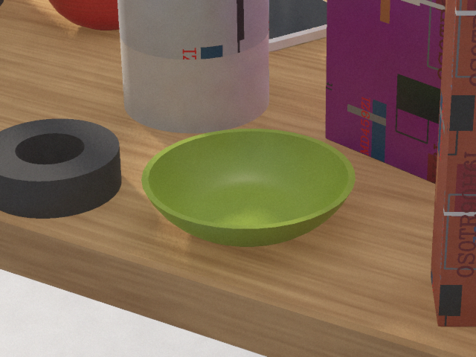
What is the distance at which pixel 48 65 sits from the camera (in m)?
0.787

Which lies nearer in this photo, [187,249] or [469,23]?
[469,23]

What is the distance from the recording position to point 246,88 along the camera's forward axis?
70.8cm

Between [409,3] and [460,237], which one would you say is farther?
[409,3]

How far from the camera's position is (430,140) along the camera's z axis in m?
0.648

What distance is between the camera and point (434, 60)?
629 millimetres

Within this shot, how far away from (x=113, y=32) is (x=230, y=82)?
0.492ft

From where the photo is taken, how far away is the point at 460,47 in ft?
1.630

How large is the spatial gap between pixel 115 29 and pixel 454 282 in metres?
0.342

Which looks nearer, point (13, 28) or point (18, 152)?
point (18, 152)

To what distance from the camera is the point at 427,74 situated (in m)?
0.635

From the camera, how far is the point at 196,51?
0.687 metres

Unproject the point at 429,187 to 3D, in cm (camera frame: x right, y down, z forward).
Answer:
(8.8, 0.4, 65.3)

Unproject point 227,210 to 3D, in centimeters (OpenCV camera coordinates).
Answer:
(-0.5, 1.4, 62.9)

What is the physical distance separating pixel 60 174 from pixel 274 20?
23.0cm

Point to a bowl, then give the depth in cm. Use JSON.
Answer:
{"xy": [248, 185], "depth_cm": 64.9}

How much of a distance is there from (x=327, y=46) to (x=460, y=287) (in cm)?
17.4

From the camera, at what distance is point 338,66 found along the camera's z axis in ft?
2.214
